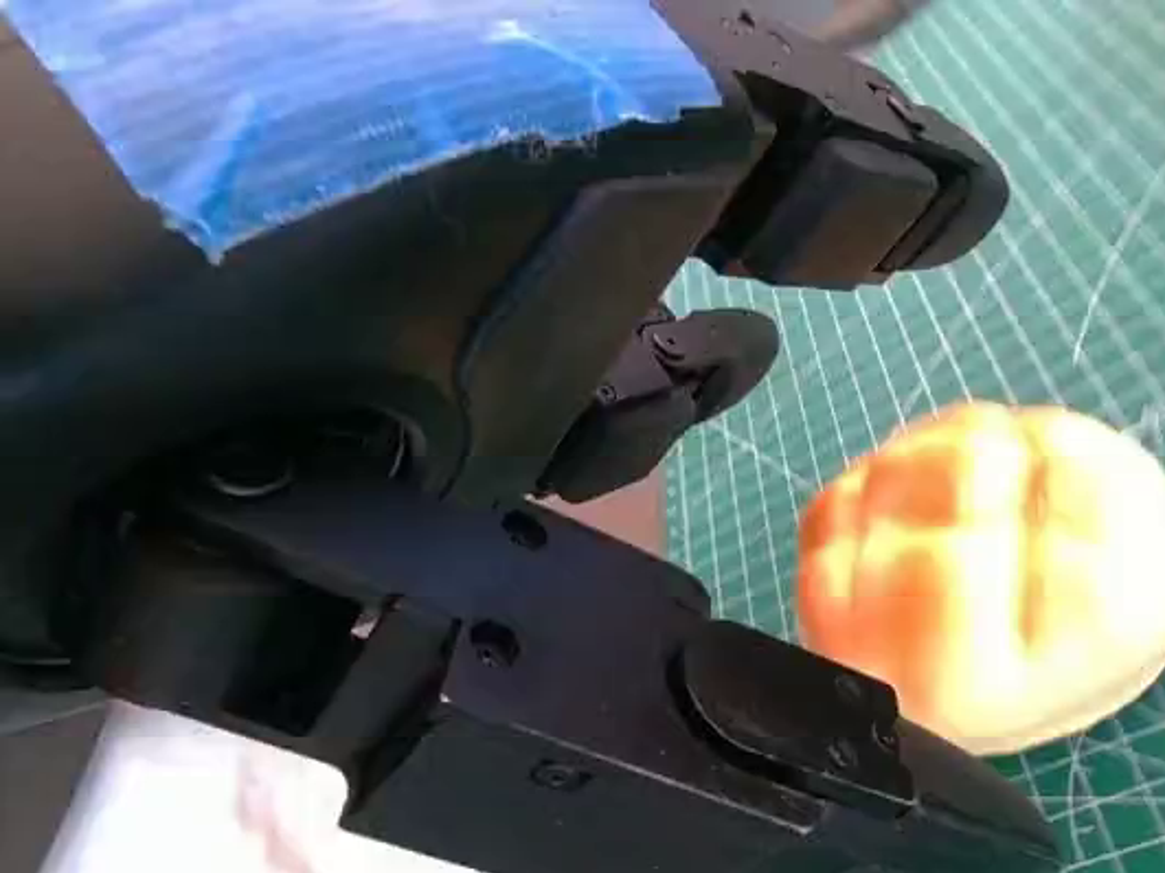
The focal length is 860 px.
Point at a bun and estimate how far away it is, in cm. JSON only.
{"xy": [1003, 577], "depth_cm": 15.0}
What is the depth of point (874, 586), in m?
0.16
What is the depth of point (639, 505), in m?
0.30
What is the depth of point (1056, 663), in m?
0.14
